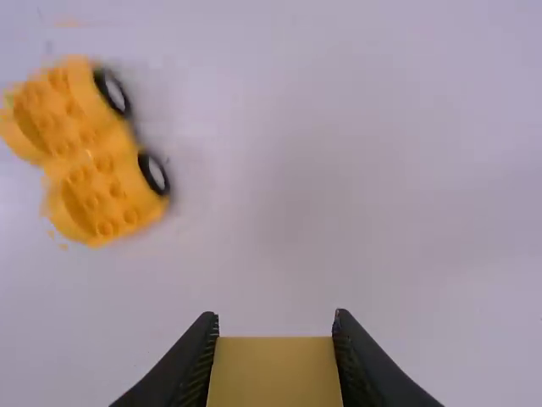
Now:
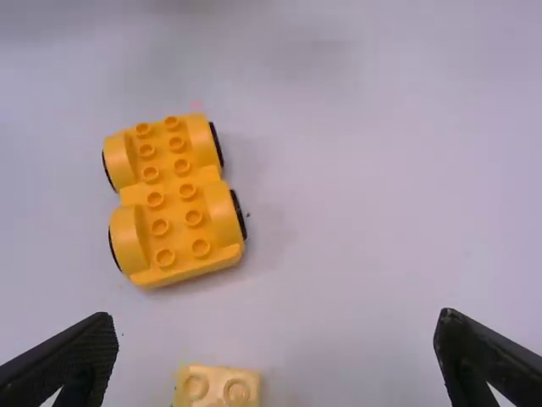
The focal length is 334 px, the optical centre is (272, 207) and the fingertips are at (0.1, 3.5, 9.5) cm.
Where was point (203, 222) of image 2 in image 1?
[124, 193]
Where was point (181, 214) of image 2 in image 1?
[105, 186]
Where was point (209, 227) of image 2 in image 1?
[132, 196]
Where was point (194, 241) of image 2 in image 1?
[123, 211]
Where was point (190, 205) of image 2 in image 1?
[109, 176]
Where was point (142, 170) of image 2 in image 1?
[51, 145]
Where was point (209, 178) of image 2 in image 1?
[118, 144]
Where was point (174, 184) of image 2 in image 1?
[88, 155]
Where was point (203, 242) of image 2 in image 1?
[131, 210]
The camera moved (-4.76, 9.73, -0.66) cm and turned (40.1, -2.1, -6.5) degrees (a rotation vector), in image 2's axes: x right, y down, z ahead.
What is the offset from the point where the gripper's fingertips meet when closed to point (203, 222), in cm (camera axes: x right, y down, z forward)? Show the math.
In image 1: (124, 193)
Lens distortion: small
Corrected for the turn = (124, 193) rotated by (-40.1, 2.1, 6.5) degrees = (94, 439)
Shift in y = 439 − 222 = 217 px
Pixels from centre = 439 − 207 = 232 px
Depth = (focal length × move down − pixels from centre × move ahead) ÷ shift = (334 × 9.73 − 232 × (-0.66)) ÷ 217 = (3249.82 − (-153.12)) ÷ 217 = 3402.94 ÷ 217 = 15.7 cm
Right of the camera = (x − centre x) × depth ÷ focal length = (203 − 272) × 15.7 ÷ 334 = -3.2 cm
Down from the camera = (y − centre y) × depth ÷ focal length = (222 − 207) × 15.7 ÷ 334 = 0.7 cm
Offset = (right, down, depth) − fingertips = (-3.2, 0.7, 15.7) − (0.1, 3.5, 9.5) = (-3.3, -2.8, 6.2) cm
Would closing now pinch that exact spot? no
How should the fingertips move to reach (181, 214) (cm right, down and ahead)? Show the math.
In image 1: (105, 186)
Lens distortion: small
Corrected for the turn = (105, 186) rotated by (-40.1, 2.1, 6.5) degrees = (76, 426)
Shift in y = 426 − 214 = 212 px
Pixels from centre = 426 − 207 = 219 px
Depth = (focal length × move down − pixels from centre × move ahead) ÷ shift = (334 × 9.73 − 219 × (-0.66)) ÷ 212 = (3249.82 − (-144.54)) ÷ 212 = 3394.36 ÷ 212 = 16.0 cm
Right of the camera = (x − centre x) × depth ÷ focal length = (181 − 272) × 16.0 ÷ 334 = -4.4 cm
Down from the camera = (y − centre y) × depth ÷ focal length = (214 − 207) × 16.0 ÷ 334 = 0.3 cm
Offset = (right, down, depth) − fingertips = (-4.4, 0.3, 16.0) − (0.1, 3.5, 9.5) = (-4.5, -3.2, 6.5) cm
Would closing now pinch that exact spot? no
